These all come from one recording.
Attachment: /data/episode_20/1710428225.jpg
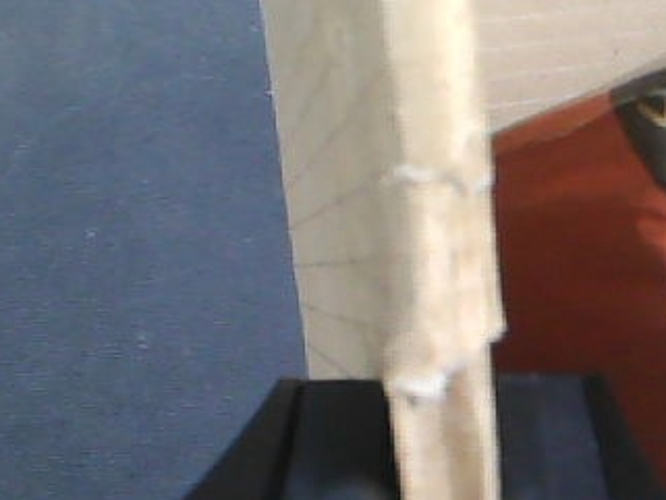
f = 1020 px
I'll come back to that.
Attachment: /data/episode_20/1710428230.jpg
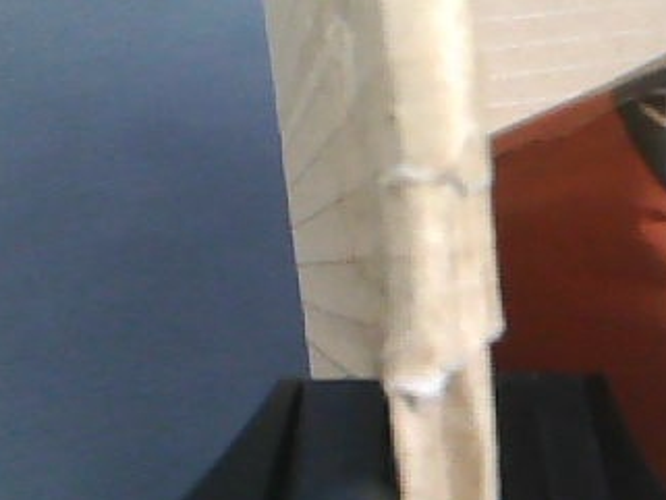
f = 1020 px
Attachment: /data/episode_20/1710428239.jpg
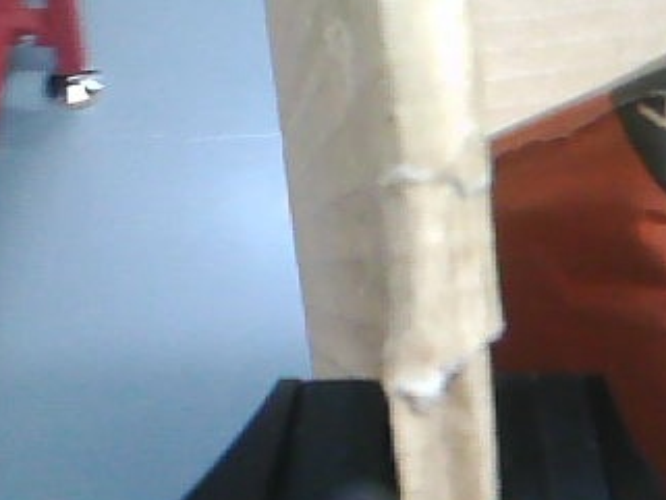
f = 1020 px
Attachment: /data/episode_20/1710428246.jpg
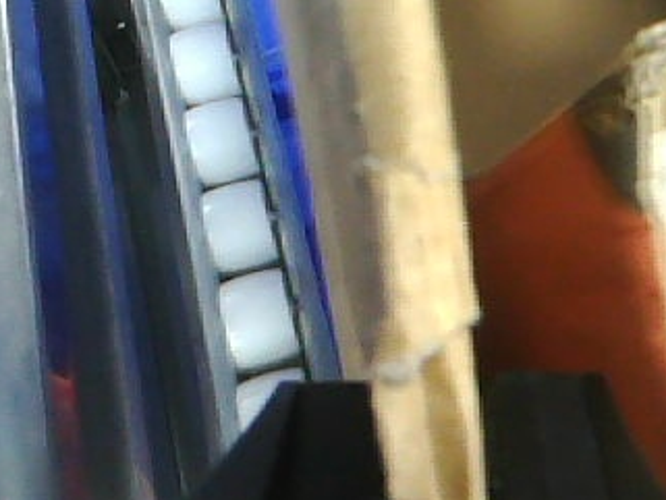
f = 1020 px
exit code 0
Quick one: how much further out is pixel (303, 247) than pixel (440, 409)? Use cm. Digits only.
28.4
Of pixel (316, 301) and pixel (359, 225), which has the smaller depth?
pixel (359, 225)
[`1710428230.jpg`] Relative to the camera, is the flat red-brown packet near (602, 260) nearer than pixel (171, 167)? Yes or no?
Yes.
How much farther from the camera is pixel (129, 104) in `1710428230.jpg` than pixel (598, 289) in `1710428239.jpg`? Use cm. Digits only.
41.7
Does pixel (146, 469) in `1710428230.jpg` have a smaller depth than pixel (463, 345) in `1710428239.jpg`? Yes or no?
No.
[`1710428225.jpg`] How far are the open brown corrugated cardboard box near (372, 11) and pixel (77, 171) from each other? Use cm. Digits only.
52.3
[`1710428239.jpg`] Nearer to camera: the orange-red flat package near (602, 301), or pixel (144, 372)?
orange-red flat package near (602, 301)
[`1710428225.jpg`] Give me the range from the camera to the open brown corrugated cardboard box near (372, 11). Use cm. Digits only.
8.6
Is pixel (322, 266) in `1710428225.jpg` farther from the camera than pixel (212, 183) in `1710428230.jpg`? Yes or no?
No.
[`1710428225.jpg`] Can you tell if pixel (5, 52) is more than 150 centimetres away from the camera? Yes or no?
No.
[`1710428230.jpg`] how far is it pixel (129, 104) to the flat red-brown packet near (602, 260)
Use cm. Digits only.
47.2
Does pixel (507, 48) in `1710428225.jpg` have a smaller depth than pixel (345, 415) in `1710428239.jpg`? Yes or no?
No.
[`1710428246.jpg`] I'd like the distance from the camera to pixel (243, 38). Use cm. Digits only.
40.1
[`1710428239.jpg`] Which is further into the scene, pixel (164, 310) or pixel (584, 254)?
pixel (164, 310)
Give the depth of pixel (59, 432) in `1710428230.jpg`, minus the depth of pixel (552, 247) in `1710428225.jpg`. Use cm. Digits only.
33.5
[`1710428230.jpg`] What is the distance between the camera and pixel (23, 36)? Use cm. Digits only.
59.3
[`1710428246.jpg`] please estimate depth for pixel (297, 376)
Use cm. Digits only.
34.6
